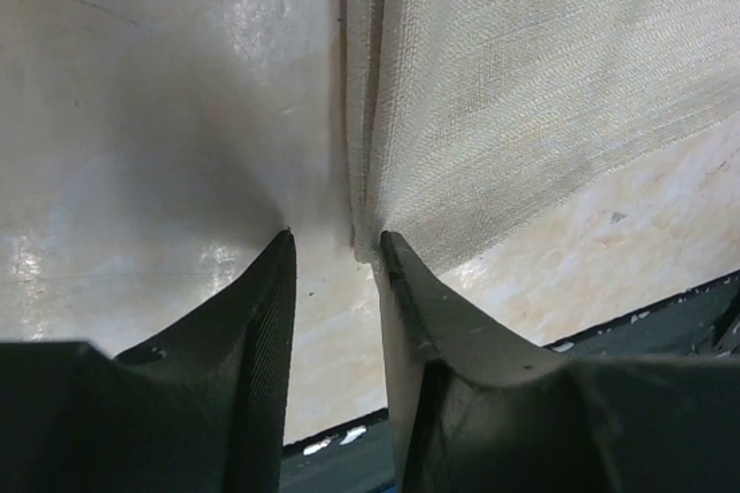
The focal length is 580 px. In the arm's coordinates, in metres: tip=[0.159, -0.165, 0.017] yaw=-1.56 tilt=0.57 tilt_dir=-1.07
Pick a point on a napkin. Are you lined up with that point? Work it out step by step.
Napkin: pixel (591, 26)
Going straight down, the gripper lands at: (322, 227)
Gap right in the picture ≈ 0.083 m
Gap up in the picture ≈ 0.042 m
Picture right, in the arm's axes = (cos(yaw), sin(yaw)) = (cos(-1.56), sin(-1.56)) = (0.011, -1.000)
Picture up, in the arm's axes = (-sin(yaw), cos(yaw)) = (1.000, 0.011)
Move = gap right · picture right + gap up · picture up = 0.083 · (0.011, -1.000) + 0.042 · (1.000, 0.011) = (0.043, -0.083) m
Target = tip + move = (0.159, -0.165) + (0.043, -0.083) = (0.202, -0.248) m
Distance to move = √(0.043² + (-0.083)²) = 0.093 m
Lined up (within 0.02 m)? 0.093 ≥ 0.02, so no
